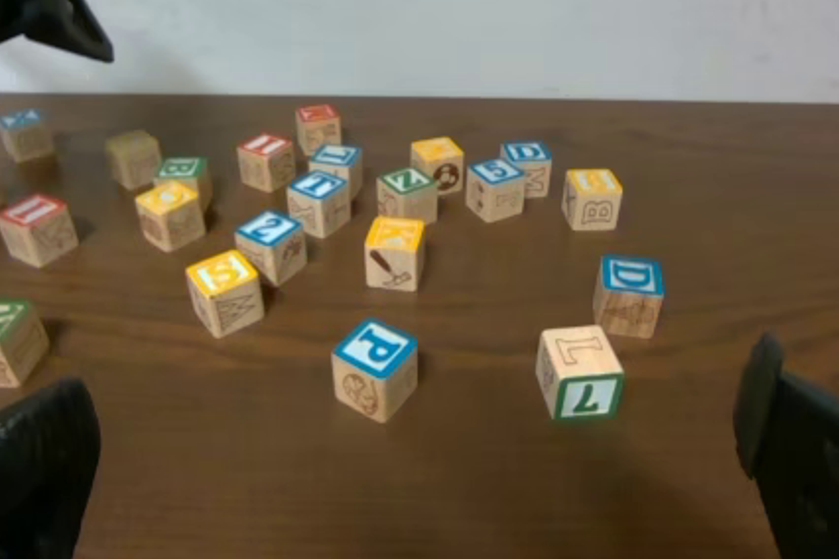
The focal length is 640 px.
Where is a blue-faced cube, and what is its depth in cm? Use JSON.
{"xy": [375, 355], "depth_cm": 28.8}
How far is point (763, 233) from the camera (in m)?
0.423
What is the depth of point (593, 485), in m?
0.266
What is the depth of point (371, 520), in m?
0.253
